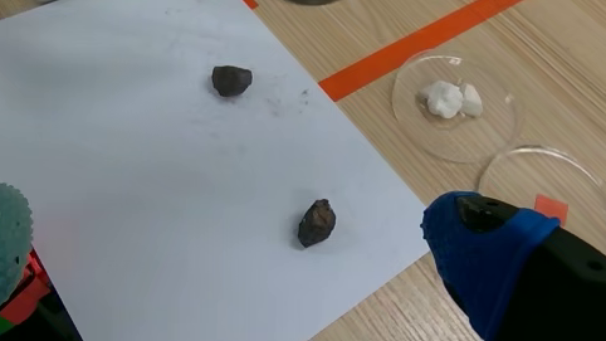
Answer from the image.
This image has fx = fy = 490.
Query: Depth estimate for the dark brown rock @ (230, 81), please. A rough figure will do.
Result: It's about 32 centimetres away.
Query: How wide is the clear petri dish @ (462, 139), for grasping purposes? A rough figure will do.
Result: I'd estimate 9 centimetres.
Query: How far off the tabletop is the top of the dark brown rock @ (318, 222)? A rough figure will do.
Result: It reaches 2 centimetres.
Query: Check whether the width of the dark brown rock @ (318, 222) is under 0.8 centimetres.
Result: No
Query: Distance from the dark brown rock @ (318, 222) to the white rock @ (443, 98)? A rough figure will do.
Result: That's roughly 13 centimetres.
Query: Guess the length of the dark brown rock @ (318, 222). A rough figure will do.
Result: My estimate is 3 centimetres.
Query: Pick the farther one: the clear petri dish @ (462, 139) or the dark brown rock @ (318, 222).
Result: The more distant is the clear petri dish.
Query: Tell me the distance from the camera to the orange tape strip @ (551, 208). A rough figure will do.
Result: The orange tape strip @ (551, 208) sits about 32 centimetres away.
